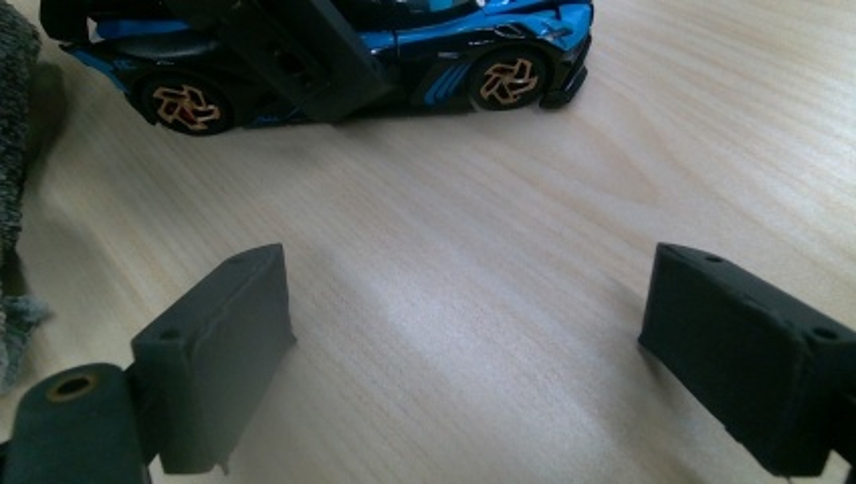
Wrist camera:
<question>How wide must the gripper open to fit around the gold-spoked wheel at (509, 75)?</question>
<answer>2.2 cm</answer>
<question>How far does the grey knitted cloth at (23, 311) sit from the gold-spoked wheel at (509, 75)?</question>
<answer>13.7 cm</answer>
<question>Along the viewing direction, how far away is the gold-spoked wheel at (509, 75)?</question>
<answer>12.4 cm</answer>
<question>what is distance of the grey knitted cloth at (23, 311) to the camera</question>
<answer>10.4 cm</answer>
